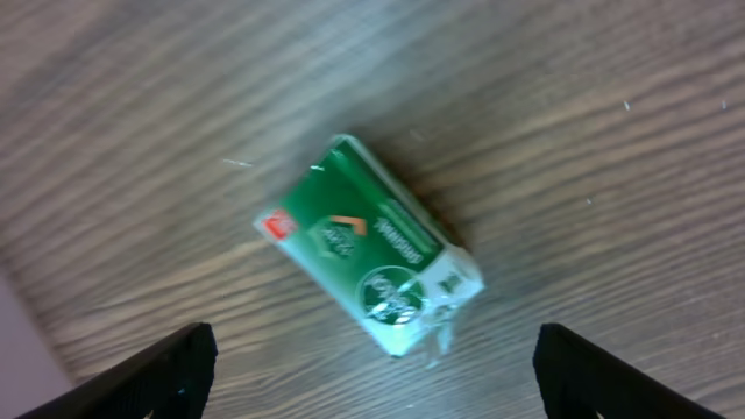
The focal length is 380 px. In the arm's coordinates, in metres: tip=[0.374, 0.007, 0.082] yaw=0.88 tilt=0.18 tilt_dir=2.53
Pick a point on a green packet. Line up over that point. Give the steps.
Green packet: at (355, 231)
Spot straight below the gripper: (371, 255)
Error right in the image ≈ -0.007 m
Error up in the image ≈ 0.010 m
Image right, in the arm's axes = (cos(yaw), sin(yaw)) = (cos(0.88), sin(0.88)) = (0.637, 0.771)
Image up, in the arm's axes = (-sin(yaw), cos(yaw)) = (-0.771, 0.637)
Move = error right × image right + error up × image up = -0.007 × (0.637, 0.771) + 0.010 × (-0.771, 0.637) = (-0.012, 0.001) m
New position = tip + move = (0.374, 0.007) + (-0.012, 0.001) = (0.362, 0.008) m
Length of the move = √((-0.012)² + 0.001²) = 0.012 m
Lined up before the move (within 0.02 m)? 0.012 < 0.02, so yes
